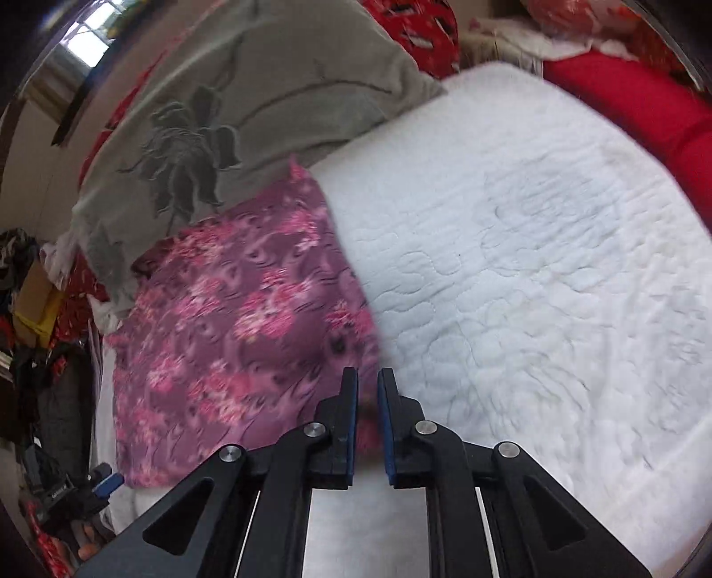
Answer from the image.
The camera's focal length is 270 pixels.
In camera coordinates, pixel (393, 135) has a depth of 23.4 cm.
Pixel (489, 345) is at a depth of 13.0 cm.
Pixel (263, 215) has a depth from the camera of 25.0 cm.
